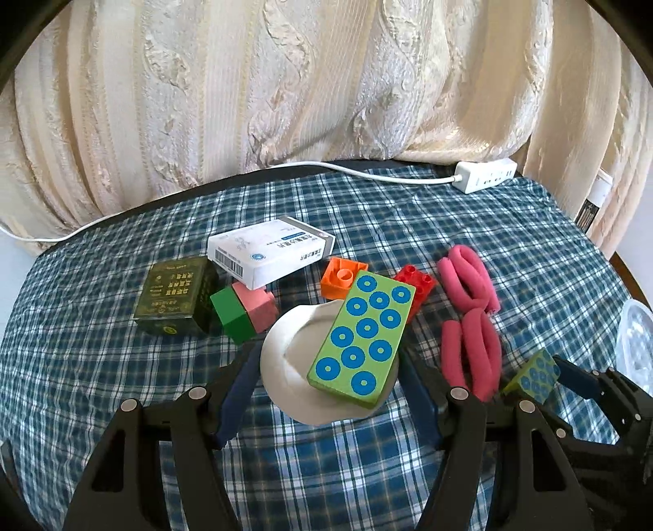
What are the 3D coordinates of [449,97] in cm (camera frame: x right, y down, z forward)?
(21.0, -31.0, 31.5)

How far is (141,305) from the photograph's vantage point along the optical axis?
17.2 centimetres

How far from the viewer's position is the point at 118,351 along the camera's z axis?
0.17m

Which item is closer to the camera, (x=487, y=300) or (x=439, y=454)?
(x=439, y=454)

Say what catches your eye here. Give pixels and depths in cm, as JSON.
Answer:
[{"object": "white plate", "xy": [286, 368], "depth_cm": 10.9}, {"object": "checked desk", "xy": [510, 245], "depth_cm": 25.2}, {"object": "green dotted block", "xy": [361, 339], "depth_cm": 10.2}]

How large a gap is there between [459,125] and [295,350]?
439 mm

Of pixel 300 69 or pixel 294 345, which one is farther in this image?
pixel 300 69

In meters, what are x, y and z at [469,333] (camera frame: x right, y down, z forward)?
(0.105, 0.042, 0.162)

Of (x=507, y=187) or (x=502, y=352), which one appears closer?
(x=502, y=352)

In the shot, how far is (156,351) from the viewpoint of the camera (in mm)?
177

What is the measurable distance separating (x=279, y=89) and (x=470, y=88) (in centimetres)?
31.9

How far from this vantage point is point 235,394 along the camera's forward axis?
7.8cm

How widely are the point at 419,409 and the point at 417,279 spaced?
135 mm

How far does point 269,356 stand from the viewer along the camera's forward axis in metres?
0.11

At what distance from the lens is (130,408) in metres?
0.06

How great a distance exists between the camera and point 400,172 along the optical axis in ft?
1.22

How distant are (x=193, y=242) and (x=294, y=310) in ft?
0.69

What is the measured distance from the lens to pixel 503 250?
0.814 feet
